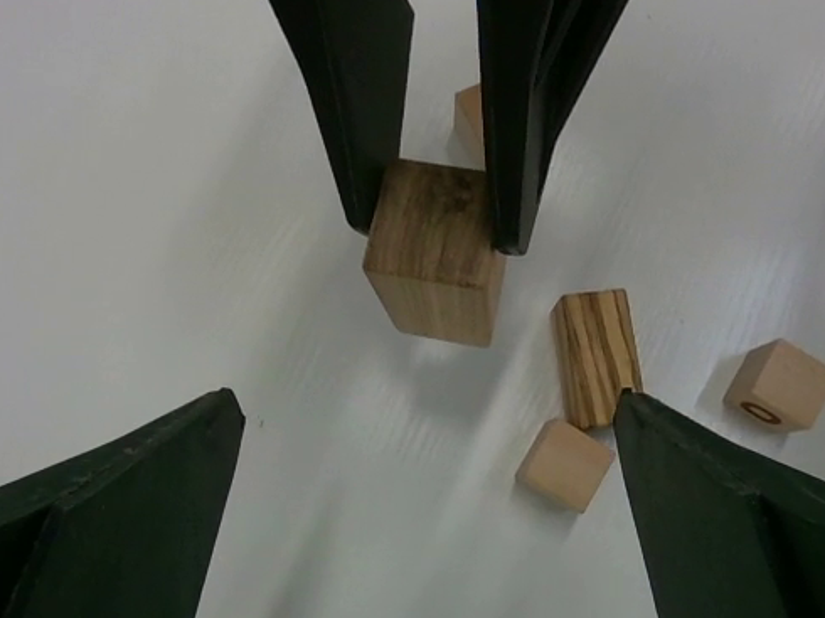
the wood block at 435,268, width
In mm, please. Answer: 32 mm.
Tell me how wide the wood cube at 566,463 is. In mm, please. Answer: 32 mm.
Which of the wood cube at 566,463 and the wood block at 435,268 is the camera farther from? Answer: The wood cube.
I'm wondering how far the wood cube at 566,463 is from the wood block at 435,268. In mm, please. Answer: 150 mm.
